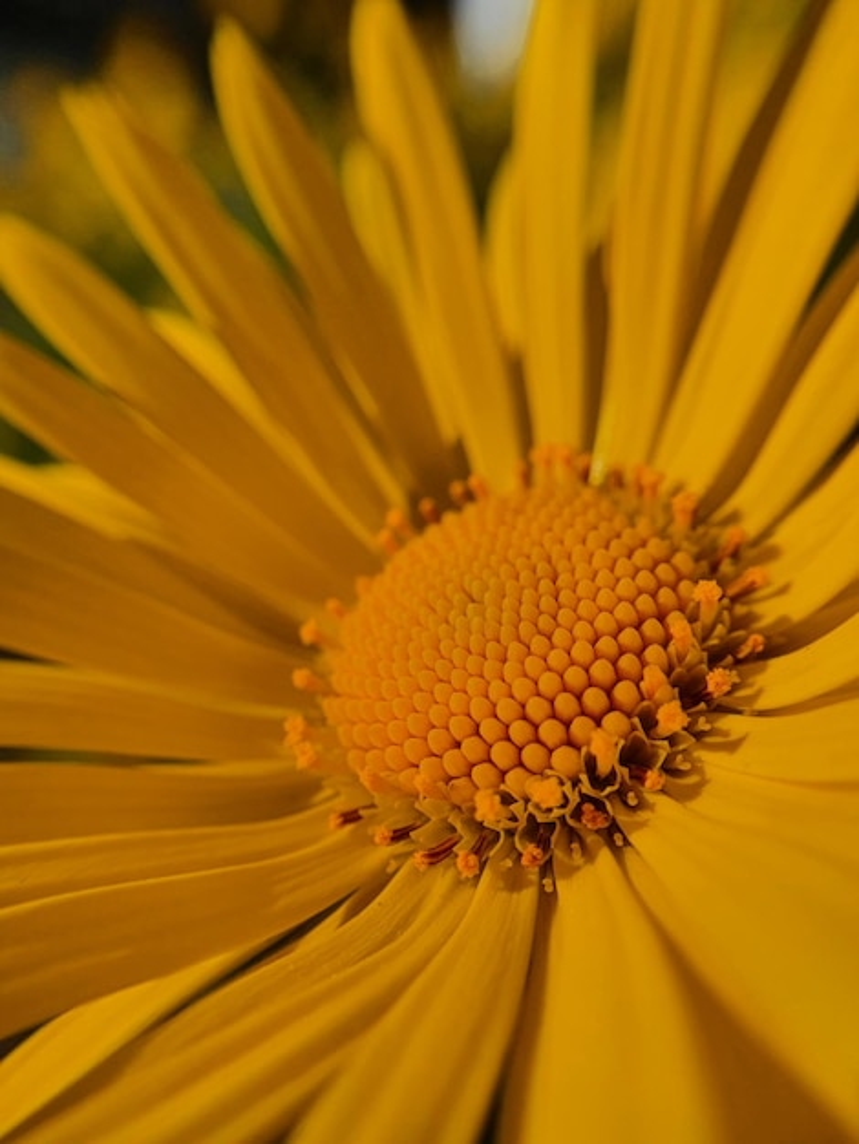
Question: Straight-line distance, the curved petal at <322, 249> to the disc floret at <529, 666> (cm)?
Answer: 1.9 cm.

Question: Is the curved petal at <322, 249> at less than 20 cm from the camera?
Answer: Yep.

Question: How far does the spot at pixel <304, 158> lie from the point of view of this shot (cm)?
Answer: 7.2 cm.

